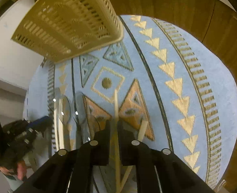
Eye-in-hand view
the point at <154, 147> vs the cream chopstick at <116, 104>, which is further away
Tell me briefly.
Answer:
The more distant is the cream chopstick at <116, 104>.
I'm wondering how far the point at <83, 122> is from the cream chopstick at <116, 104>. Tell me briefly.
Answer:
Roughly 6.5 cm.
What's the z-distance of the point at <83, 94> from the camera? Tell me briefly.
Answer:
16.7 cm from the camera.
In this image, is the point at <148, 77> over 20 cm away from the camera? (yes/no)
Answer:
No.
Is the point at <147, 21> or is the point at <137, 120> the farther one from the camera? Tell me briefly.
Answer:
The more distant is the point at <147, 21>.
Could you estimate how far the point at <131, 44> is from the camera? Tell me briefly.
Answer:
Looks like 15.9 cm.
